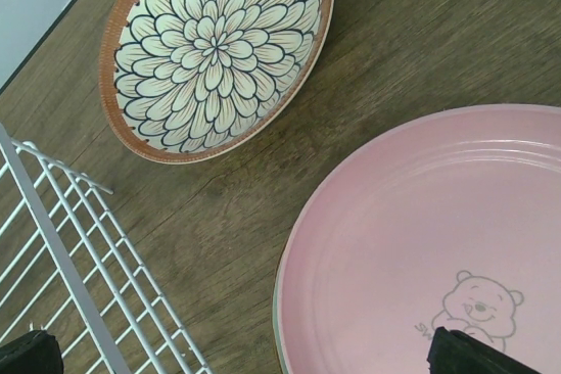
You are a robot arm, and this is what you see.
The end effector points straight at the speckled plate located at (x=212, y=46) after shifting 2.6 centimetres left and 5.6 centimetres up.
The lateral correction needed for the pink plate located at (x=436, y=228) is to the right.
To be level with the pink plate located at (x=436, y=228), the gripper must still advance 11.7 centimetres.
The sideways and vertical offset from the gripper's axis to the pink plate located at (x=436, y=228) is 10.3 centimetres right and 2.6 centimetres down.
